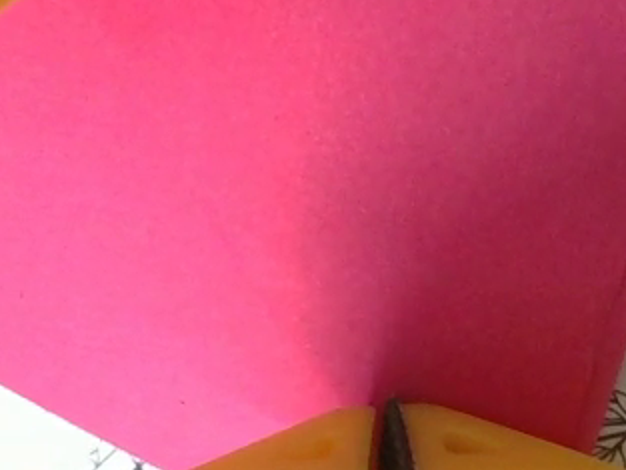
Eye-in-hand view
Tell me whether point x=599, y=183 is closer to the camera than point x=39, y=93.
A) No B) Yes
B
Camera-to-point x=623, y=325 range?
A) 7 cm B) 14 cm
A
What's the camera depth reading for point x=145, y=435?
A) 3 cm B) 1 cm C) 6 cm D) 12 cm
D
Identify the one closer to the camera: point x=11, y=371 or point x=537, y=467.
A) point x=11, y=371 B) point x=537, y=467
B
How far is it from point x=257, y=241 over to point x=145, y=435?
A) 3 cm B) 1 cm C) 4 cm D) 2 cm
C
